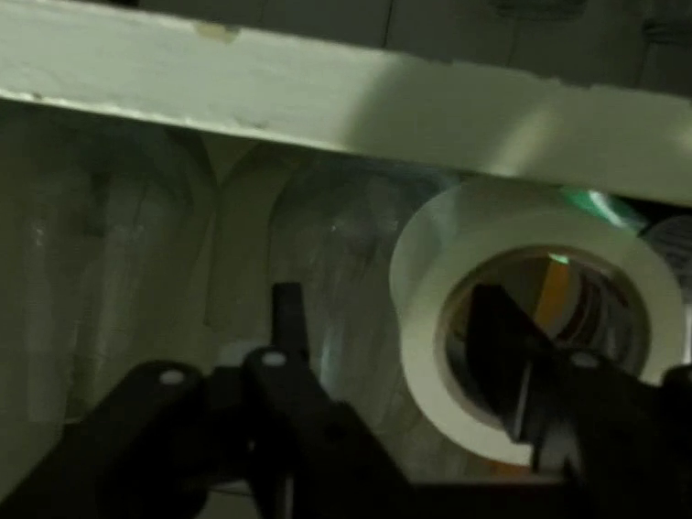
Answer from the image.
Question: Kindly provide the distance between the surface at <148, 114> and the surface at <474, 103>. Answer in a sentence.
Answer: They're about 66 mm apart.

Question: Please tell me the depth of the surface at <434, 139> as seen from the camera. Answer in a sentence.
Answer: The surface at <434, 139> sits about 141 mm away.

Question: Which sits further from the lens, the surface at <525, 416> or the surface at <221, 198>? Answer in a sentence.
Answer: The surface at <221, 198>, it's more distant.

